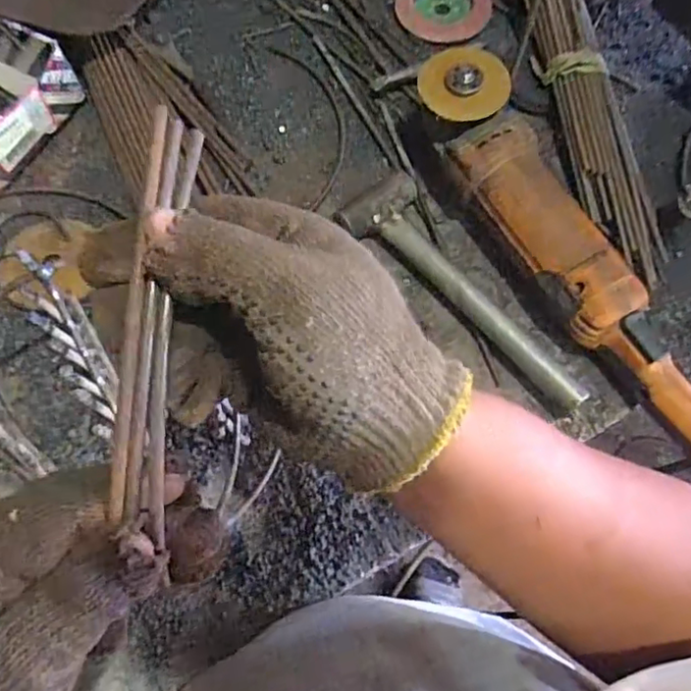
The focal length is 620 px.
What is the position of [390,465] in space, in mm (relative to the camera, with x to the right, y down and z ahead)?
(17, 45, 231)

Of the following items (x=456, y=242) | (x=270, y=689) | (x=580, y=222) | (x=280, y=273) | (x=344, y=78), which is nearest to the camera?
(x=280, y=273)

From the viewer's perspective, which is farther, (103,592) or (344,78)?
(344,78)

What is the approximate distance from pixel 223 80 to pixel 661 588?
541 millimetres

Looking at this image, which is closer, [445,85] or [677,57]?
[445,85]

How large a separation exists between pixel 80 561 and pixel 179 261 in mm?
114

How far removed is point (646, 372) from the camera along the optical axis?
43.2 centimetres

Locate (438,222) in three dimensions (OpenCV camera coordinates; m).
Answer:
(0.080, -0.107, 0.535)

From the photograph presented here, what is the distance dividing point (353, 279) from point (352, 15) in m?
0.504

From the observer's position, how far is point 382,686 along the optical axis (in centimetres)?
27.7

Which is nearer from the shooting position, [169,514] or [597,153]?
[169,514]

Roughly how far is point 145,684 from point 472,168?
425 millimetres

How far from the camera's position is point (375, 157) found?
0.557 metres

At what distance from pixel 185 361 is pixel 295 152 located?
0.389 meters

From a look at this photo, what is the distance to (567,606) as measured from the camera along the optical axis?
263 mm

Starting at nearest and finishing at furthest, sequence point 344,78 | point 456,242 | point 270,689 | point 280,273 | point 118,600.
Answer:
point 280,273
point 118,600
point 270,689
point 456,242
point 344,78

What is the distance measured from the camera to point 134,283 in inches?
8.28

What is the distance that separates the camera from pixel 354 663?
1.001 ft

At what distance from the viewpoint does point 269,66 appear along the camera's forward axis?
0.594 metres

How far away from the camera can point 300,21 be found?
61.2 cm

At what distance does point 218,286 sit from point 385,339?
5.9 centimetres

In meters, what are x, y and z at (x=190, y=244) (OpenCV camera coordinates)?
(-0.051, -0.033, 0.202)

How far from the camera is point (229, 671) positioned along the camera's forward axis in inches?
13.23
